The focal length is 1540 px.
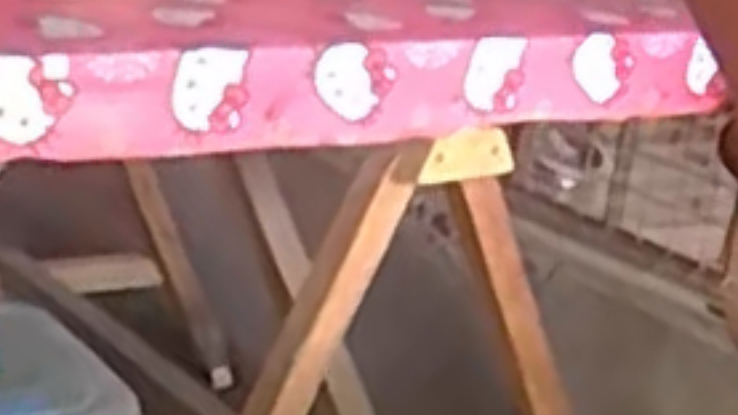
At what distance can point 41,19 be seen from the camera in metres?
1.305

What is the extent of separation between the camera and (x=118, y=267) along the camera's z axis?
2.732 metres

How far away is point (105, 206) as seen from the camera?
8.996 ft

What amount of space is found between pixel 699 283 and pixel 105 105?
37.44 inches

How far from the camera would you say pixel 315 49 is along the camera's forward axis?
1.330 metres

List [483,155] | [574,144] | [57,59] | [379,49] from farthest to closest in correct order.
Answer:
[574,144] → [483,155] → [379,49] → [57,59]

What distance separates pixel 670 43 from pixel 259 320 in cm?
124.1

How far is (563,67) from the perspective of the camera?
4.950ft

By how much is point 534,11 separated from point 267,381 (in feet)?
1.625

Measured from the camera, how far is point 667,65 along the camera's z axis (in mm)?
1606

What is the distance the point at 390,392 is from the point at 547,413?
1.757 ft

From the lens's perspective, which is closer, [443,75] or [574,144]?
[443,75]

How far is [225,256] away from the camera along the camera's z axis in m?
2.689

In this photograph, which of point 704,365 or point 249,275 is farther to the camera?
point 249,275

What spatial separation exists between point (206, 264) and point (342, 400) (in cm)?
98.0

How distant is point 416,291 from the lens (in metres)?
2.260

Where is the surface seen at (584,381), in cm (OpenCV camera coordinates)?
(28.7, 23.2, 204.1)

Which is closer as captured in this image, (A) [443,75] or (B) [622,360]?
(A) [443,75]

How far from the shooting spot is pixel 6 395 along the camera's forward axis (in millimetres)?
1352

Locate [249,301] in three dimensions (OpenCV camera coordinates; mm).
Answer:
(-207, 164, 2669)

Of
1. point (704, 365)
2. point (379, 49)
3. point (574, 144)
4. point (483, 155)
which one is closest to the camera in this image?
point (379, 49)

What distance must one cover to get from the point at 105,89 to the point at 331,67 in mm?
211

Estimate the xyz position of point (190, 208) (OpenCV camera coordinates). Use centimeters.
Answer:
(-31.1, 0.3, 270.4)
